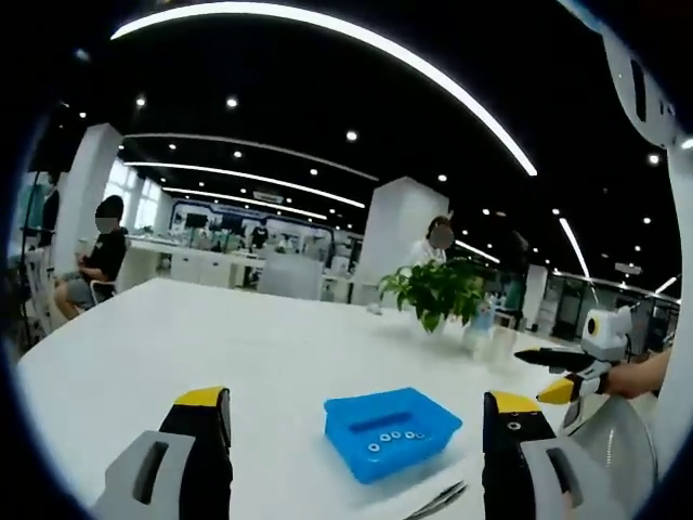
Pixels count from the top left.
1. Distance of the spot at 262,177 from the lens?
3.971 metres
2. Which of the spot at 203,184 and the spot at 465,437 is the camera farther from?
The spot at 203,184
3. If you measured from the camera, would the spot at 276,183 or the spot at 421,376 be closer?
The spot at 421,376
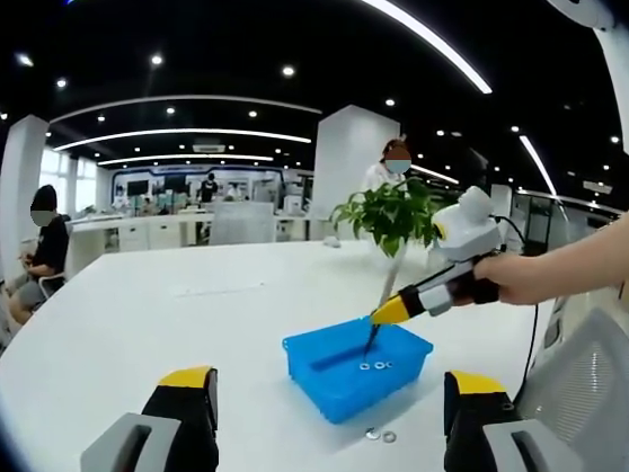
4. Distance of the spot at 244,226 from the lens?
1.615 metres
5. Which of the spot at 185,94 and the spot at 414,189 is the camera farther from?
The spot at 185,94
6. If you measured from the camera, would the spot at 387,366 or the spot at 443,438 be closer?
The spot at 443,438
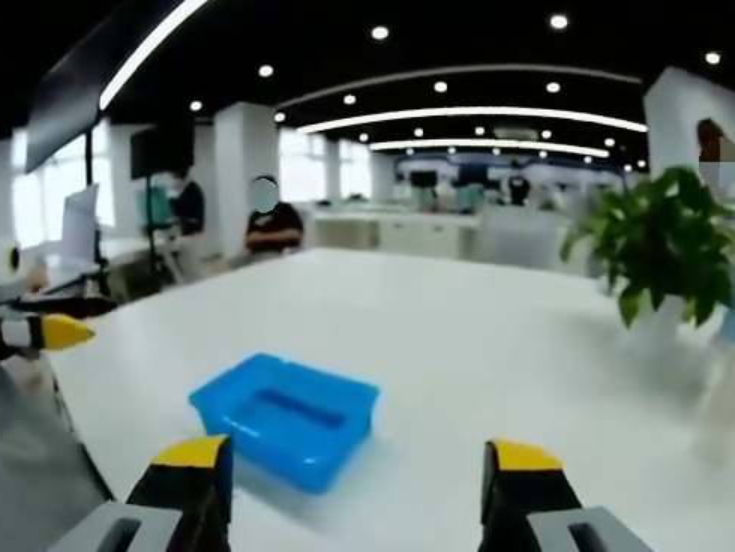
7. Distance of the spot at 338,438 from the lens?
0.233 metres
8. Which of the spot at 132,165 and the spot at 255,399 is the camera farther from?
The spot at 132,165
9. If you measured from the camera, would the spot at 476,69 or the spot at 336,314 be closer?
The spot at 336,314
